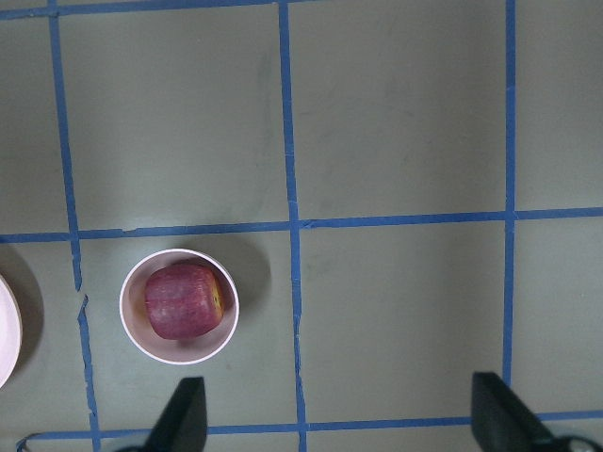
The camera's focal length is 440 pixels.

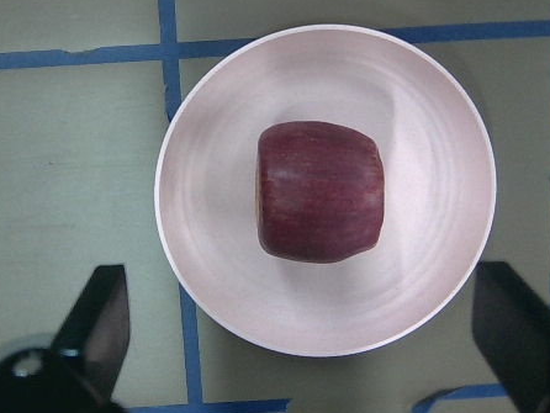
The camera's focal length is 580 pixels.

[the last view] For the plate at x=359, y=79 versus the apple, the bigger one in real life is the plate.
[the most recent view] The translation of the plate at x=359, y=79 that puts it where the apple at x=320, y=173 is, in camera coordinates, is 30 mm left, 52 mm down and 63 mm back.
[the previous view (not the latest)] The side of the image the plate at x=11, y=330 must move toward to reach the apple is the right.
